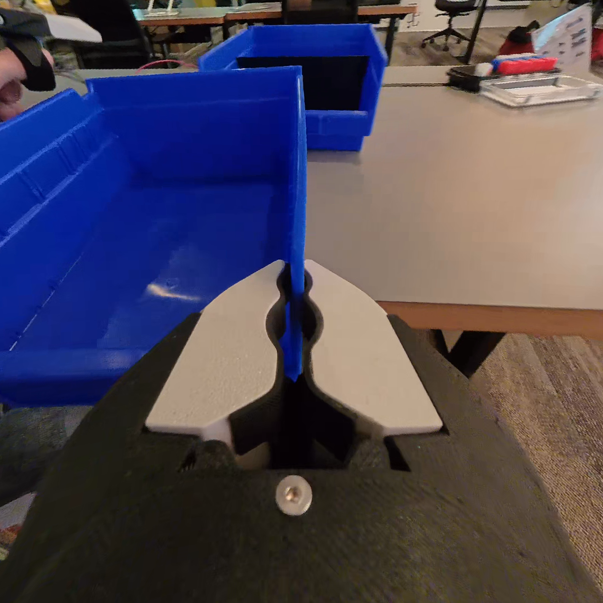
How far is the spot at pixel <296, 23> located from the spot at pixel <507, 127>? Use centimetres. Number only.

204.4

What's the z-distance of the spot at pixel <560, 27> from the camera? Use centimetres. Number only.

192.0

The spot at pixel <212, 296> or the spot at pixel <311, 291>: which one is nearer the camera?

spot at pixel <311, 291>

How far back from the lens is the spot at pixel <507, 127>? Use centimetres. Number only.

44.5

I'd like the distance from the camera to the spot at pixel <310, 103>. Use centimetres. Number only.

47.5

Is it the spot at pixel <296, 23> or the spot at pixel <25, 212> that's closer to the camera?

spot at pixel <25, 212>

